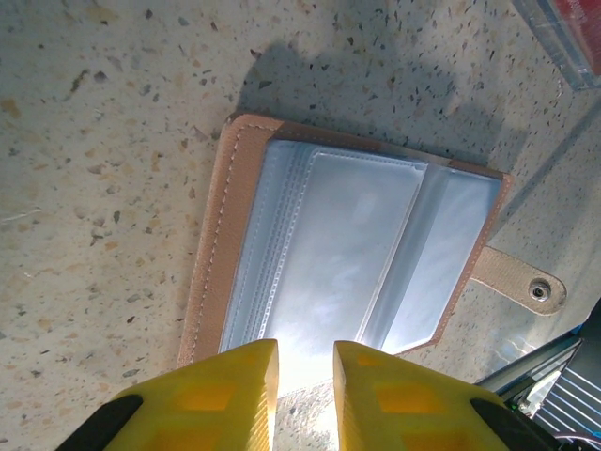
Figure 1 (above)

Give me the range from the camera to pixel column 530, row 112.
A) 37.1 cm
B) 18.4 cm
B
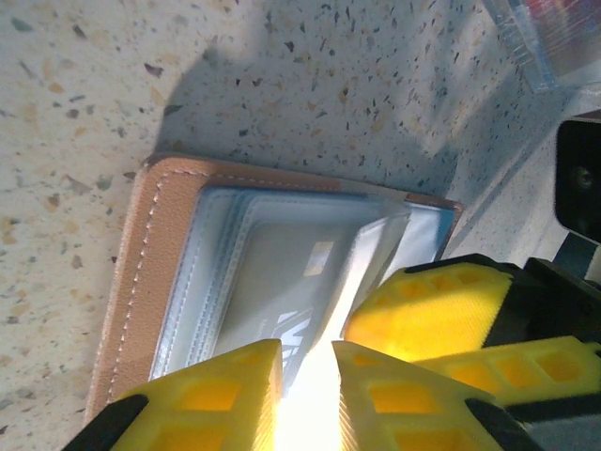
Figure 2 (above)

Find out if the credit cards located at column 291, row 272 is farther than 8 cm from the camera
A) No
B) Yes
B
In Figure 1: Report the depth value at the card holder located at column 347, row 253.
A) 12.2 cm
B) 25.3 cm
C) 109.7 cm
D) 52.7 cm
A
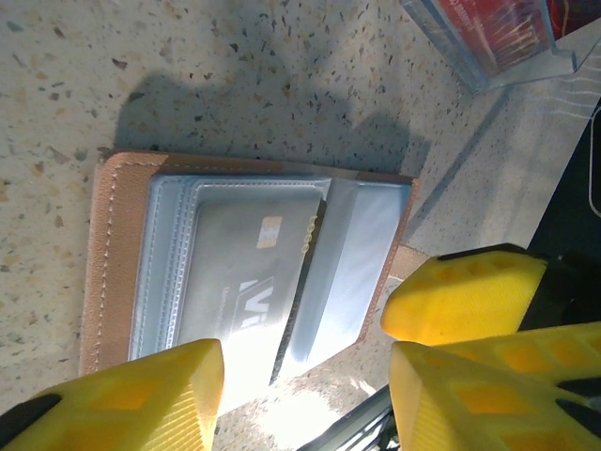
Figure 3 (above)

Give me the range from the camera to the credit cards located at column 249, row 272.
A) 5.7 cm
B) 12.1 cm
B
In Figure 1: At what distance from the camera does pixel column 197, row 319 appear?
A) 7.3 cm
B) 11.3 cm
B
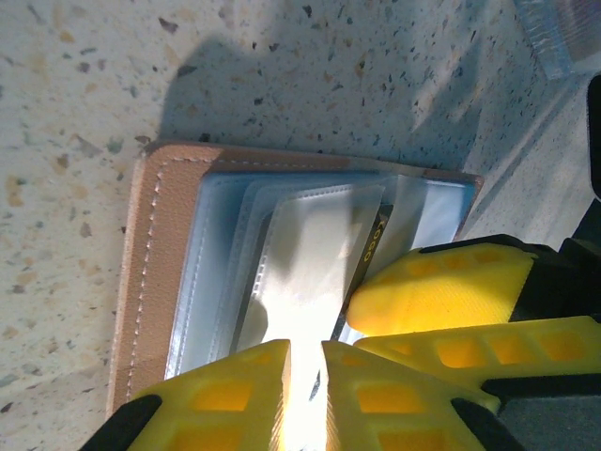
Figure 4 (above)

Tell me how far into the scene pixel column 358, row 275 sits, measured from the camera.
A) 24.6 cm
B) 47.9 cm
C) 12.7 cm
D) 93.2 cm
C
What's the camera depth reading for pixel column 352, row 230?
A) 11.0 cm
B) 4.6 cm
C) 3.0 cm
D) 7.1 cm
A
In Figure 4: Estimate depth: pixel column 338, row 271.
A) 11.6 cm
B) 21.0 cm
A
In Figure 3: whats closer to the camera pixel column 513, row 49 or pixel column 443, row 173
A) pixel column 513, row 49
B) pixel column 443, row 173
A
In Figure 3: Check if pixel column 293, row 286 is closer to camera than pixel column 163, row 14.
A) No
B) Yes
A
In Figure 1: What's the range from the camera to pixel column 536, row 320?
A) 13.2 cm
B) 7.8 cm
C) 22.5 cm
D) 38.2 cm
D
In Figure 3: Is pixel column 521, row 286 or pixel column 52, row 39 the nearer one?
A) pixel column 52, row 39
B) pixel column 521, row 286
A
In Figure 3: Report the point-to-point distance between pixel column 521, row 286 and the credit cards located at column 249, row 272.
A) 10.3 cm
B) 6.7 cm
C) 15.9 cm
A
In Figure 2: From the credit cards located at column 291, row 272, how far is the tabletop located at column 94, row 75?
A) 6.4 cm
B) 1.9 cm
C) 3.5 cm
A
